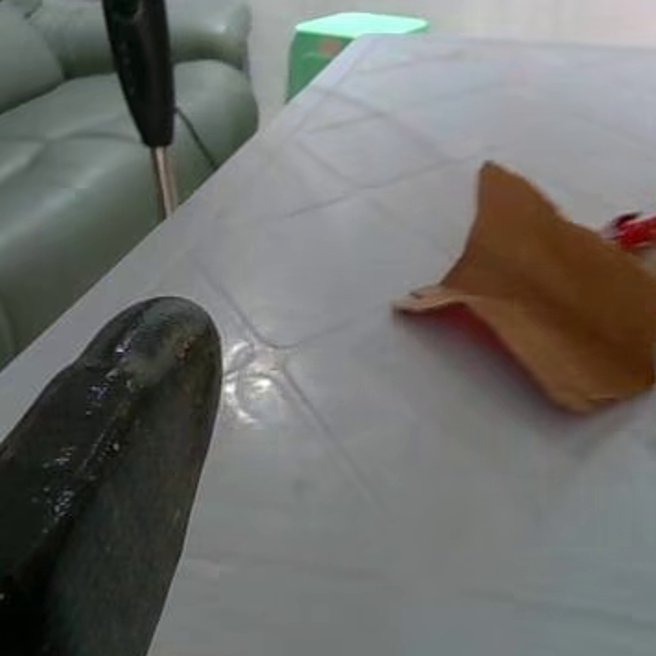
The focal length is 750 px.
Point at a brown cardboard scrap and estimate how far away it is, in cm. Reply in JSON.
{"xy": [574, 308], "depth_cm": 29.7}
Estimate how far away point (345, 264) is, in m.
0.368
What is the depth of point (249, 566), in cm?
20.9
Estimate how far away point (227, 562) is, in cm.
20.9
